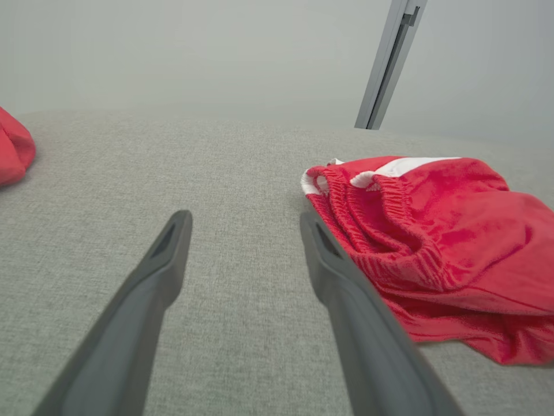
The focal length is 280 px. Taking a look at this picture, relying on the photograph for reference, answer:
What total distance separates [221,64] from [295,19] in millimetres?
178

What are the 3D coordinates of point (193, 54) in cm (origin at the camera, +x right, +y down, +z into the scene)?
(-18.3, -33.7, 59.1)

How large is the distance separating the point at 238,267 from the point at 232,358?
5.4 cm

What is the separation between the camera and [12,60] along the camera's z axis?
59.9cm

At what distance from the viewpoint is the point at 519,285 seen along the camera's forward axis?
141 mm

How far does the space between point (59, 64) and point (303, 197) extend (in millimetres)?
728

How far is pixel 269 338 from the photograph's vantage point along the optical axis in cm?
15.4

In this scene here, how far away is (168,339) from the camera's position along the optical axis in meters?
0.147

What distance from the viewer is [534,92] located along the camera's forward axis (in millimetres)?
639

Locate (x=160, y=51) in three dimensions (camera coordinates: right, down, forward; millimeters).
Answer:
(-256, -345, 588)

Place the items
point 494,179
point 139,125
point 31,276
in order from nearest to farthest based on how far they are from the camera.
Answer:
point 31,276
point 494,179
point 139,125

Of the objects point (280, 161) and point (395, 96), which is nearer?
point (280, 161)

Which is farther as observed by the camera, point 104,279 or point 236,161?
point 236,161

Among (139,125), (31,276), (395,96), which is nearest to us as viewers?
(31,276)

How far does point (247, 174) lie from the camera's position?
10.37 inches

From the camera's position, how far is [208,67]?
60.9 centimetres

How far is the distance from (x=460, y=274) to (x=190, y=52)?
2.113 feet

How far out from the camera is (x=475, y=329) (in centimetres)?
15.9

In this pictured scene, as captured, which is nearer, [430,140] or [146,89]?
[430,140]

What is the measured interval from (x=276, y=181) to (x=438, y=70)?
57.1cm

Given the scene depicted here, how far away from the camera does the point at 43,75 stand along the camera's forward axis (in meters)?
0.621

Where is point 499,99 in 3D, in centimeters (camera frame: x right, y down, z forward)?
(50.6, -24.6, 65.3)

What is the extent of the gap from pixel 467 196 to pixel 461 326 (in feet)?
0.311
